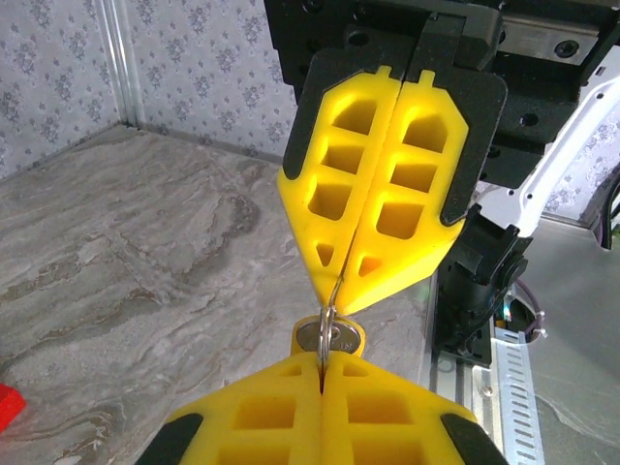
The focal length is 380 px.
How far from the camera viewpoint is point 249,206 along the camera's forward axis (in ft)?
2.148

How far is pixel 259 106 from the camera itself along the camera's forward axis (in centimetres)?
80.4

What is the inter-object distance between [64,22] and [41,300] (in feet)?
1.786

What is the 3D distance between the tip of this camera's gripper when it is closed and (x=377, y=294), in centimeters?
2.6

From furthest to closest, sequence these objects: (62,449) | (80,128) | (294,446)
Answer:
1. (80,128)
2. (62,449)
3. (294,446)

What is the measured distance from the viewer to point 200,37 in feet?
2.486

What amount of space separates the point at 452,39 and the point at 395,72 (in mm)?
16

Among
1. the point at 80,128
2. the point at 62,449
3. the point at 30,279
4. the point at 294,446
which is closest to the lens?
the point at 294,446

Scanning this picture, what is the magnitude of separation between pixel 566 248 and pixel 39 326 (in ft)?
2.601

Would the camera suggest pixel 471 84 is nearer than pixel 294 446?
No

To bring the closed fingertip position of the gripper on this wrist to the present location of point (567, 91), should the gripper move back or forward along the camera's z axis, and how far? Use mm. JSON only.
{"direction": "forward", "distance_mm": 25}

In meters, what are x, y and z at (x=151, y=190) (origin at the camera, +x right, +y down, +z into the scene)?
(-0.284, -0.075, 0.660)

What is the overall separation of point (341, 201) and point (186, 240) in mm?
507

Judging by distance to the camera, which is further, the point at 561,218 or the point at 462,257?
the point at 561,218

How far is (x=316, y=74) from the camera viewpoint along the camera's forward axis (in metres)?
0.103

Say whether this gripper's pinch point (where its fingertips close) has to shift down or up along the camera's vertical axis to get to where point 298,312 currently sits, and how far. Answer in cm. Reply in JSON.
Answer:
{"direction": "down", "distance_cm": 6.6}

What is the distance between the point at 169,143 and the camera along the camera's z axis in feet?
2.617

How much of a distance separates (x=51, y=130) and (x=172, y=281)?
18.44 inches

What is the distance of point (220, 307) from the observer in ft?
1.573

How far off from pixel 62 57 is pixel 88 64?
0.199 feet

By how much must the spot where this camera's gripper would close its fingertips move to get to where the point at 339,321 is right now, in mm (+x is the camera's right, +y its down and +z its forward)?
(5, -11, 12)

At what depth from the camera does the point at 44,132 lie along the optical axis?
0.711m

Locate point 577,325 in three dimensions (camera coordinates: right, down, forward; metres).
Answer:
(0.365, 0.127, 0.521)

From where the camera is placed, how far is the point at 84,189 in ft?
2.104

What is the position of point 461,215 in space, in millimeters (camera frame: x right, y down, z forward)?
(36, -4, 94)

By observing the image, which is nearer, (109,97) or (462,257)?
(462,257)

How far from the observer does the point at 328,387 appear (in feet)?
0.238
